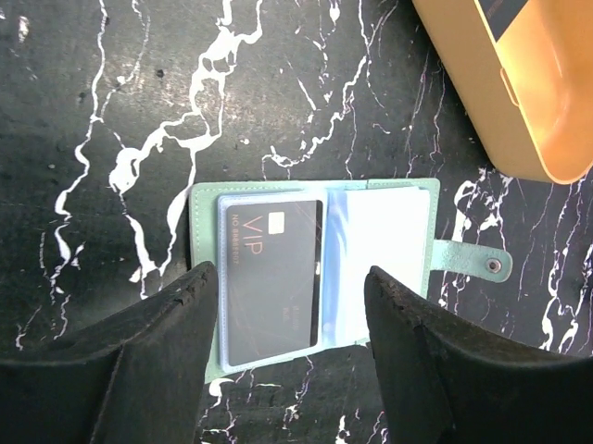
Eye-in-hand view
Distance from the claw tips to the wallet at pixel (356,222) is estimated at 0.086 meters.
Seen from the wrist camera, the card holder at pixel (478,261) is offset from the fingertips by 0.122 meters to the right.
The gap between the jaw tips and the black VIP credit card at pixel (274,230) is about 0.057 meters.
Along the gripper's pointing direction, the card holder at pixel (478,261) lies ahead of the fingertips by 0.068 meters.
